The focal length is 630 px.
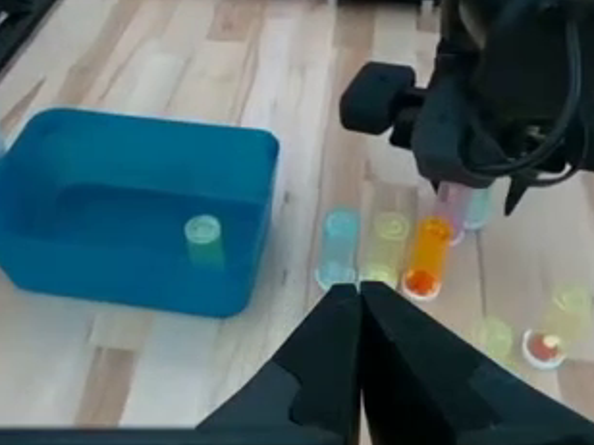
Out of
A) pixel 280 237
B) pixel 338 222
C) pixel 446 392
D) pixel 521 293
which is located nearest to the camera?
pixel 446 392

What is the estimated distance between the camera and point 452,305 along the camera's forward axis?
0.427m

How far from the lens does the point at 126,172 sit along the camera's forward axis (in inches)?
19.07

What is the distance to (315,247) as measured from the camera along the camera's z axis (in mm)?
458

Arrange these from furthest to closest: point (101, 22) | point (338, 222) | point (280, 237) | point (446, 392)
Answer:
1. point (101, 22)
2. point (280, 237)
3. point (338, 222)
4. point (446, 392)

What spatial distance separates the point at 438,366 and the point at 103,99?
0.553 m

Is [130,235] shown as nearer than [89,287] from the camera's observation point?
No

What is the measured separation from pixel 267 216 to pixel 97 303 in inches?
5.03

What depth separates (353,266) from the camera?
0.427 metres

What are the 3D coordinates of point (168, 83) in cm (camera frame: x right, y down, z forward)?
(-12.1, -13.2, 59.0)

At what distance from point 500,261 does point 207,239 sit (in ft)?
0.706

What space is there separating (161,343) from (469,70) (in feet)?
0.830

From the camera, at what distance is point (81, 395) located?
0.378 meters

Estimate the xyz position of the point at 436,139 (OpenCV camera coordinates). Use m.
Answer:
(0.078, -0.046, 0.346)

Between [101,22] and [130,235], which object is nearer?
[130,235]

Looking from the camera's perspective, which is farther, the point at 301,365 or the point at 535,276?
the point at 535,276

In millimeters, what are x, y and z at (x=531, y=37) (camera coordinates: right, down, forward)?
(103, -81, 269)

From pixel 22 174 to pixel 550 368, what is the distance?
38.1 centimetres

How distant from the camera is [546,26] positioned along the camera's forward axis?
26.5 centimetres

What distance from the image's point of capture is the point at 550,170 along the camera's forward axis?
0.375 metres

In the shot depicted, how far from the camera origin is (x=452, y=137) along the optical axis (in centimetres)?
34.3

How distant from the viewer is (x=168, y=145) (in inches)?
18.08

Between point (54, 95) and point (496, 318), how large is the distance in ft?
1.412
